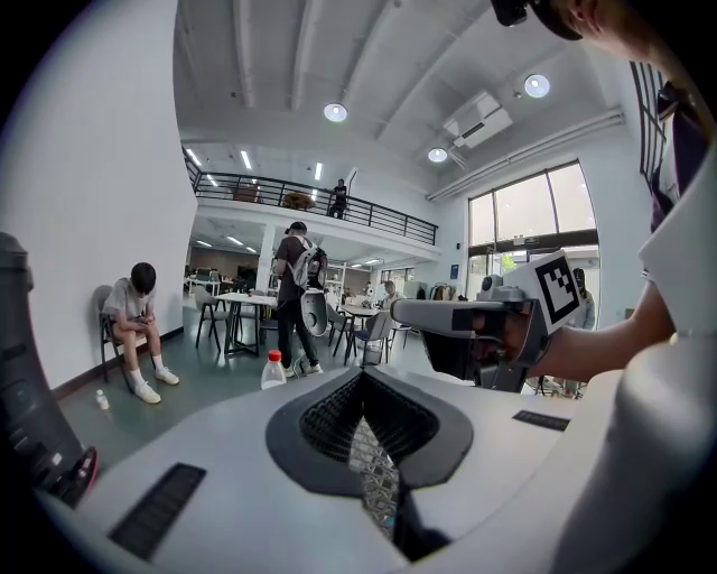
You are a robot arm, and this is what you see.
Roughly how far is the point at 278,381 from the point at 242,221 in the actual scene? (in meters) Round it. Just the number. 4.33
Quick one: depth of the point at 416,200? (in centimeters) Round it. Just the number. 522
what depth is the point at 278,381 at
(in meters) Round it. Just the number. 0.35
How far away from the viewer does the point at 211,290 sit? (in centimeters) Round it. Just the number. 526
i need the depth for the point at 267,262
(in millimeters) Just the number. 3624
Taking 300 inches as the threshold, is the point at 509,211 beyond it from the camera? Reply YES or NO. NO
